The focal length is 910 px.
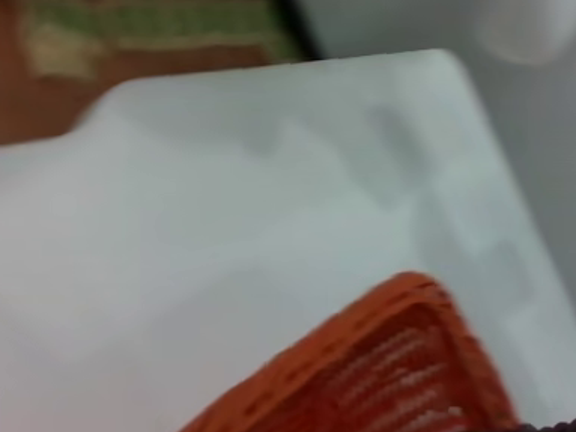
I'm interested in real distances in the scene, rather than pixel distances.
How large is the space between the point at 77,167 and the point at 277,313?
0.428ft

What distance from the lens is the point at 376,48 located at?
1.75m

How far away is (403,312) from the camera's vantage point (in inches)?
16.41

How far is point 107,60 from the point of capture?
4.999 ft

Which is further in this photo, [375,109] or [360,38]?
[360,38]

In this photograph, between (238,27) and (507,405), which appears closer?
(507,405)

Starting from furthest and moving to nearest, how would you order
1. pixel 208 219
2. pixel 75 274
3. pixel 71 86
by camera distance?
pixel 71 86 > pixel 208 219 > pixel 75 274

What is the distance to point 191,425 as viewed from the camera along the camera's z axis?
30.6 centimetres

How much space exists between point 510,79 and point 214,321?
110.7 cm

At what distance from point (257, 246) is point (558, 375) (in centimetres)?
31.3

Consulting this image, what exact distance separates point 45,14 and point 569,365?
106.0cm

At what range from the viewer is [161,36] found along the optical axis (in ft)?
5.38

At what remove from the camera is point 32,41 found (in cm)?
142.5

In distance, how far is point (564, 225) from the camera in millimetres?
1435

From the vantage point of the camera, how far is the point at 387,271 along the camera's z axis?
565 millimetres

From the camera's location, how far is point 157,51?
1621 mm

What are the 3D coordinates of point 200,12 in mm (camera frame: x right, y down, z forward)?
(-165, -387, 1741)

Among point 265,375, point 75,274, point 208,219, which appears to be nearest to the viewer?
point 265,375

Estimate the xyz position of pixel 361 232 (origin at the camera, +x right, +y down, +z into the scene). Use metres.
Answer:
(0.045, 0.010, 0.560)

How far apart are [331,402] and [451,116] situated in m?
0.32

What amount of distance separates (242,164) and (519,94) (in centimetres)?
103.0

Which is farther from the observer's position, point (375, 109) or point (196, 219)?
point (375, 109)

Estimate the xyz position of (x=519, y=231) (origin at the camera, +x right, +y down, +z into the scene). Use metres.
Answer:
(0.185, 0.012, 0.719)
